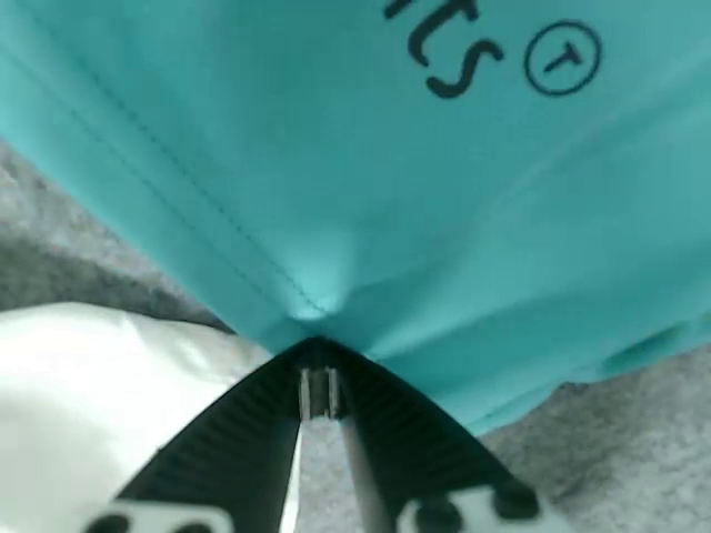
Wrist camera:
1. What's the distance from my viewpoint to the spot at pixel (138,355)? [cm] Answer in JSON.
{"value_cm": 10.6}
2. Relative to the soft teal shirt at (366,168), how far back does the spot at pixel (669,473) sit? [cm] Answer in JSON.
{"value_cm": 8.0}
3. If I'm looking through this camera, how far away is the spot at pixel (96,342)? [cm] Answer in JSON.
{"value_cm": 10.2}
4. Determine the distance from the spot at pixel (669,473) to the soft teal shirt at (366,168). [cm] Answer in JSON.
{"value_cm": 16.3}
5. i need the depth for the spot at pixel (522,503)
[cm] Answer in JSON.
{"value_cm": 7.4}
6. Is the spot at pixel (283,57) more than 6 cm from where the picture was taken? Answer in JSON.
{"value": true}
